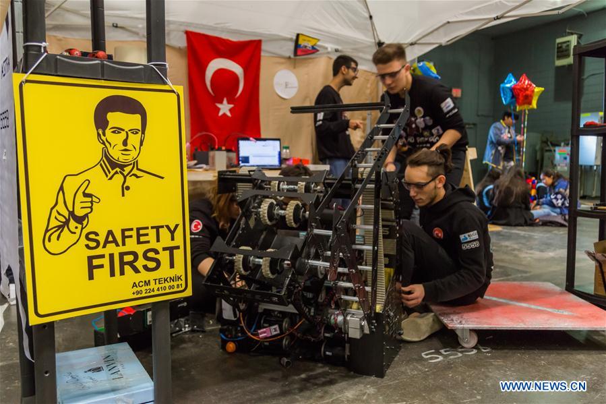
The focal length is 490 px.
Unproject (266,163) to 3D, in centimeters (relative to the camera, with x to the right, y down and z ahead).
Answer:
(-41, -43, 556)

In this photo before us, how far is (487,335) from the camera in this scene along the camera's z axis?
2.64 meters

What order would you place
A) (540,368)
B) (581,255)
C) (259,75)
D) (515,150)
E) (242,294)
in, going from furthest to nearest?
1. (515,150)
2. (259,75)
3. (581,255)
4. (540,368)
5. (242,294)

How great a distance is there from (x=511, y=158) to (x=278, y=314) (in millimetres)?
8337

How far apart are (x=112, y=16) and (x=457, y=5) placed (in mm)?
3726

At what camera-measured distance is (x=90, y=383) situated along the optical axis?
1.45m

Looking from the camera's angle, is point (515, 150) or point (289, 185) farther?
point (515, 150)

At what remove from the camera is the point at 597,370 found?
7.20ft

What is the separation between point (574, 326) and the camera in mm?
2418

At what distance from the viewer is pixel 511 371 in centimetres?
219

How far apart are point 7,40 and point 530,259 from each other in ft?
15.1

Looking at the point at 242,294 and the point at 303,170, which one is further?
the point at 303,170

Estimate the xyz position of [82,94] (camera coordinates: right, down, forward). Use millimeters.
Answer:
(-540, -264, 1204)

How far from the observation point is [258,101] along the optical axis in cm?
602

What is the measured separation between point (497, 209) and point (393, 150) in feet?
14.6

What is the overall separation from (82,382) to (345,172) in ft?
3.96

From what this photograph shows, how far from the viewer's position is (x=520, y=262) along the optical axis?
4559mm

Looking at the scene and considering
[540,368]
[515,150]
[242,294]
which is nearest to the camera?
[242,294]

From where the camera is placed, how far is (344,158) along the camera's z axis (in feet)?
17.6

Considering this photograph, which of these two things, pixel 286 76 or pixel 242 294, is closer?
pixel 242 294

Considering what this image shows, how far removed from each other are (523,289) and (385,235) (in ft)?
4.61

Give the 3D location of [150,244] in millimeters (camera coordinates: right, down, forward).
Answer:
(-417, 116, 1344)

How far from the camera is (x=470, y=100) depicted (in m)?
12.1
